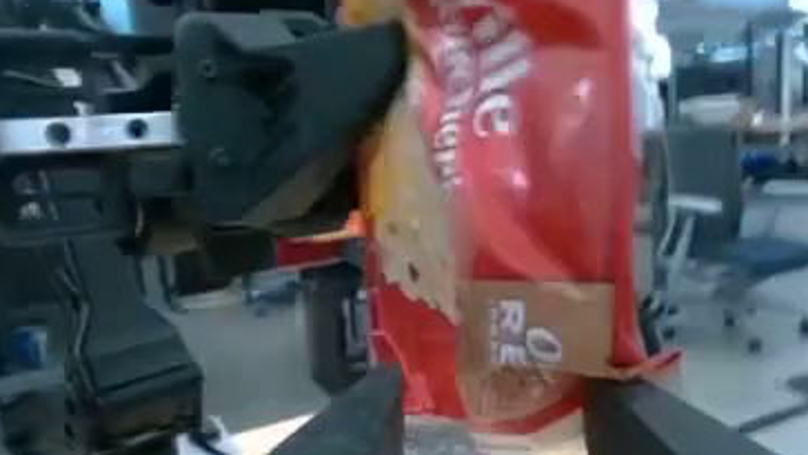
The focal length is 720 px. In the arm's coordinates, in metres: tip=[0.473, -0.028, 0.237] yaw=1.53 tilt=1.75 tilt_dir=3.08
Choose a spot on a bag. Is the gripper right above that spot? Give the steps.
Bag: pixel (500, 154)
Where the gripper would land: (492, 388)
Error right in the image ~ 0.005 m
Error up in the image ~ 0.003 m
Image right, in the arm's axes = (cos(yaw), sin(yaw)) = (cos(1.53), sin(1.53)) = (0.041, 0.999)
Image up, in the arm's axes = (-sin(yaw), cos(yaw)) = (-0.999, 0.041)
Move = error right * image right + error up * image up = 0.005 * (0.041, 0.999) + 0.003 * (-0.999, 0.041) = (-0.003, 0.005) m
New position = tip + move = (0.473, -0.028) + (-0.003, 0.005) = (0.470, -0.023) m
Length of the move = sqrt((-0.003)**2 + 0.005**2) = 0.006 m
Lined up (within 0.02 m)? 0.006 < 0.02, so yes
